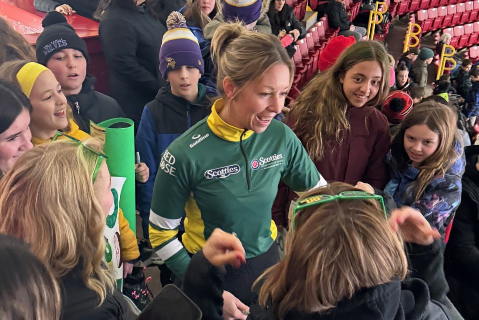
Work out which of the yellow headband and point x=86, y=171 is closer to the camera. Answer: point x=86, y=171
Which of the child wearing purple vikings beanie located at x=171, y=103 and the green foam roll is the camera farther from? Answer: the child wearing purple vikings beanie
Would you say the oversized green glasses located at x=334, y=198 or the girl with long brown hair located at x=344, y=120 is farther from the camera? Answer: the girl with long brown hair
Give the depth of point x=356, y=165 relative to the camera. Roughly is fine. Don't use digits. Answer: one hundred seventy-three centimetres
Could you figure out which of point x=12, y=181 and point x=429, y=188 is farther away? Answer: point x=429, y=188
How far is the green foam roll located at x=119, y=159 located from the yellow headband located at x=29, y=76? Roughly is fine. Don't use digits. Answer: thirty-two centimetres
How far does the girl with long brown hair located at x=344, y=120 sit from the child wearing purple vikings beanie located at x=171, y=103? Roughly is fine. Don't use digits. Answer: fifty-nine centimetres
Measure how far the oversized green glasses located at x=334, y=198 and point x=356, y=165 are from each other. Roughly is fine. Don't use digits. Answer: seventy-four centimetres
